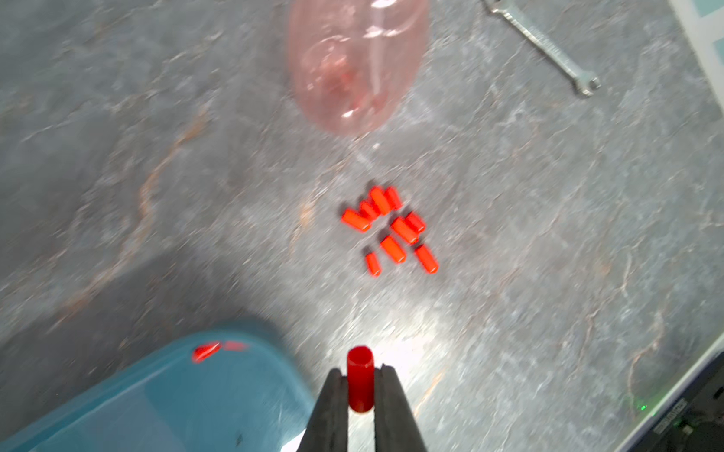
### Please determine how far apart the table at (409,356) and the spot at (422,248) are. Answer "NOT_FOUND" if you can't see it.
Around 0.084 m

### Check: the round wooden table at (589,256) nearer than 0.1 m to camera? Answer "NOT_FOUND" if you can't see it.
NOT_FOUND

